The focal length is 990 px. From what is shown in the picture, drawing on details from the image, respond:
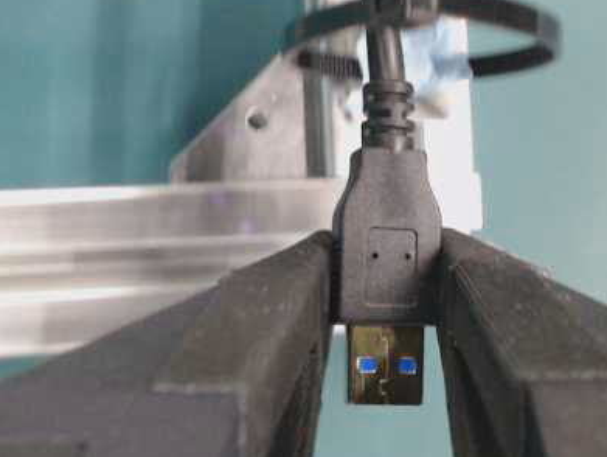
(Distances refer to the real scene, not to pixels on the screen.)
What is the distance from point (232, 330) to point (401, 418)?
0.130 meters

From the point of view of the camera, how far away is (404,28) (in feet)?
0.391

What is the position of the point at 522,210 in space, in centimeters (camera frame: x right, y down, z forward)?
(5.0, -0.4, 22.5)

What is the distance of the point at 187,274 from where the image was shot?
186 millimetres

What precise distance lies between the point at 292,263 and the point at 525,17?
46 millimetres

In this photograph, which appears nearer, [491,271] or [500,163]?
[491,271]

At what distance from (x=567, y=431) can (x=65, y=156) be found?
156 mm

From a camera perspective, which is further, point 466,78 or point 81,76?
point 81,76

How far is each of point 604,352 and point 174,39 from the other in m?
0.146

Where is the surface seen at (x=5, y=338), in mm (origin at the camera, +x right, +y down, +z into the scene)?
(-54, 20, 182)

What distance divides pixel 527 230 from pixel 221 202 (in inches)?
3.05

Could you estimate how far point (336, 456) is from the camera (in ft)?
0.717

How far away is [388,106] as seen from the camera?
15.3 centimetres

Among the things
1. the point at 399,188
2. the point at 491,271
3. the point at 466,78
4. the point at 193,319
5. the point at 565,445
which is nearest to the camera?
the point at 565,445

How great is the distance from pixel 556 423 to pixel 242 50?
154 millimetres

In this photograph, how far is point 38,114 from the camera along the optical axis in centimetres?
21.0

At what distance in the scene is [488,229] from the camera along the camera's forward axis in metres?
0.224

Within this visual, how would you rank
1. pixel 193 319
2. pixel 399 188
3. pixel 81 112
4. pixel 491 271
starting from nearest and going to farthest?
pixel 193 319 < pixel 491 271 < pixel 399 188 < pixel 81 112

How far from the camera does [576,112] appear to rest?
0.746 feet

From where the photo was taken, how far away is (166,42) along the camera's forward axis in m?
0.214

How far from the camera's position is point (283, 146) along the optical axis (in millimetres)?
193

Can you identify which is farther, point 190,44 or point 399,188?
point 190,44

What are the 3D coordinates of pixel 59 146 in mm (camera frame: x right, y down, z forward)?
(-51, -17, 210)
